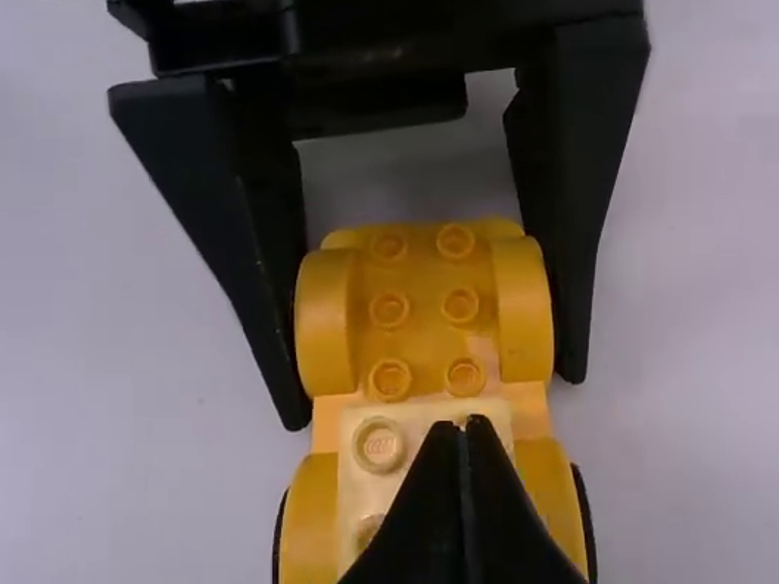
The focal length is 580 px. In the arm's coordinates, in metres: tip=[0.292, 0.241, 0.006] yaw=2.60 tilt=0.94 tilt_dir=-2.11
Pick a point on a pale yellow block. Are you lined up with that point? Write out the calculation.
Pale yellow block: pixel (377, 469)
Going straight down, the gripper lands at: (464, 478)
Error right in the picture ≈ -0.016 m
Error up in the picture ≈ -0.001 m
Picture right, in the arm's axes = (cos(yaw), sin(yaw)) = (cos(2.60), sin(2.60)) = (-0.857, 0.516)
Picture up, in the arm's axes = (-sin(yaw), cos(yaw)) = (-0.516, -0.857)
Move = error right × picture right + error up × picture up = -0.016 × (-0.857, 0.516) + (-0.001) × (-0.516, -0.857) = (0.014, -0.007) m
Goal = tip + move = (0.292, 0.241) + (0.014, -0.007) = (0.306, 0.234) m
Distance to move = √(0.014² + (-0.007)²) = 0.016 m
Lined up (within 0.02 m)? 0.016 < 0.02, so yes
